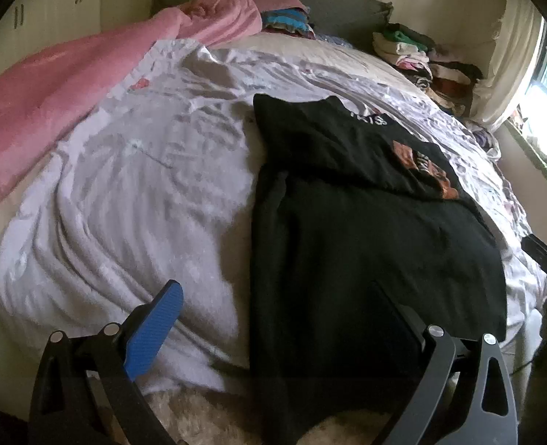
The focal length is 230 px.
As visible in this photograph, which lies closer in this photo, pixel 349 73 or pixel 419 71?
pixel 349 73

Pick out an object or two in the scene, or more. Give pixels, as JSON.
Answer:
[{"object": "window", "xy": [544, 79]}, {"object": "fluffy cream rug", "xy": [218, 424]}]

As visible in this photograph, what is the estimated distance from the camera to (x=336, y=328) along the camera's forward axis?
156mm

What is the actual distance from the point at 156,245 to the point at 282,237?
10.7 centimetres

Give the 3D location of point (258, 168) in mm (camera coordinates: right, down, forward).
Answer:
(-18, -64, 259)

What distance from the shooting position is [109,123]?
28.1 cm

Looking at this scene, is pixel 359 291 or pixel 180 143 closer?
pixel 359 291

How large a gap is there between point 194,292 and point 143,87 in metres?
0.496

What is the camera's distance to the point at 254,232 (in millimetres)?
181

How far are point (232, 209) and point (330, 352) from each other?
0.150 m

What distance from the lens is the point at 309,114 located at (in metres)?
0.313

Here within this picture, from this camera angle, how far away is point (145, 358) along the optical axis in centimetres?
6.4

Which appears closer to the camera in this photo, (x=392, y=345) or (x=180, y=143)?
(x=392, y=345)

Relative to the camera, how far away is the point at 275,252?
0.178 metres

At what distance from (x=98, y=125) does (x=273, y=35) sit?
1.350 m

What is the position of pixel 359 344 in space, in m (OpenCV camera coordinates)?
(0.069, 0.098, 0.152)

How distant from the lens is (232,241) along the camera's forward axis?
188 millimetres

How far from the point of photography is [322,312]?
160mm
